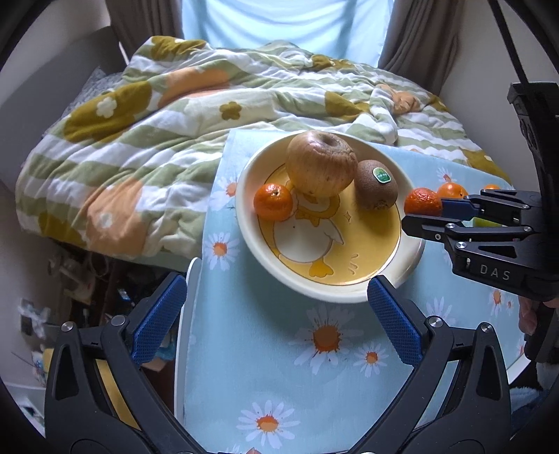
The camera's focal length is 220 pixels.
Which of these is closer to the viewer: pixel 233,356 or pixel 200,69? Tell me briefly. Pixel 233,356 is the nearer one.
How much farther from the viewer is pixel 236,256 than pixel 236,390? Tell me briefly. About 66mm further away.
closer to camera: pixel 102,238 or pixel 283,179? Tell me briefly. The closer one is pixel 283,179.
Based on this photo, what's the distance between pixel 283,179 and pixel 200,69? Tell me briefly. Roughly 626mm in a straight line.
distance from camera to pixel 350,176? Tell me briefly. It's 193mm away.
